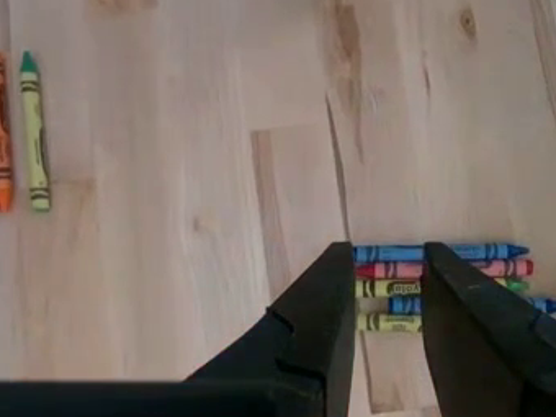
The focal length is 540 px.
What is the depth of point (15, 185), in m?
0.288
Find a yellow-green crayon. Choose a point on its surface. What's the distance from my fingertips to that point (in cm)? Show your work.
Where the fingertips would meet: at (398, 273), depth ~ 10.9 cm
Yellow-green crayon: at (28, 71), depth ~ 29.5 cm
Forward = object depth - fingertip depth = 29.5 - 10.9 = 18.6 cm
Right of the fingertips ~ -18.8 cm
Down from the fingertips ~ -8.1 cm
Straight-line distance = sqrt(forward**2 + right**2 + down**2) = sqrt(18.6**2 + (-18.8)**2 + (-8.1)**2) = 27.7 cm
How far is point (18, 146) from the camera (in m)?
0.290
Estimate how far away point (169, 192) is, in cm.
28.7
